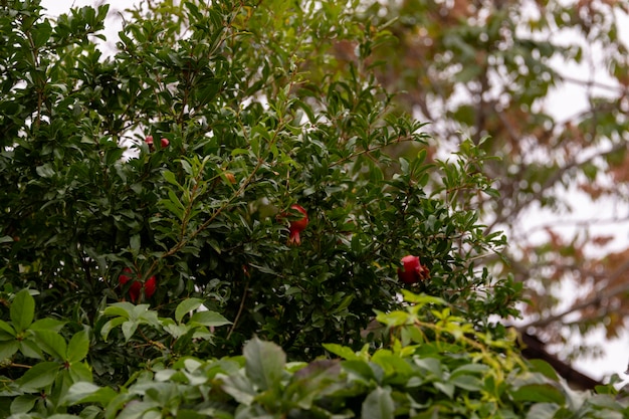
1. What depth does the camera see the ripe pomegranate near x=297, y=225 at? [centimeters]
It's 273.3 cm away.
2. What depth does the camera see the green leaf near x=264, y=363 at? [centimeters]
It's 198.3 cm away.
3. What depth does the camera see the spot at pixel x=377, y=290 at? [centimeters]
It's 274.1 cm away.
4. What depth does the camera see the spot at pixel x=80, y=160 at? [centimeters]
It's 271.9 cm away.
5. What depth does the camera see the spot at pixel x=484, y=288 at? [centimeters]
It's 290.0 cm away.
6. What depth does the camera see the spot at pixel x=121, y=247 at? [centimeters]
It's 273.2 cm away.
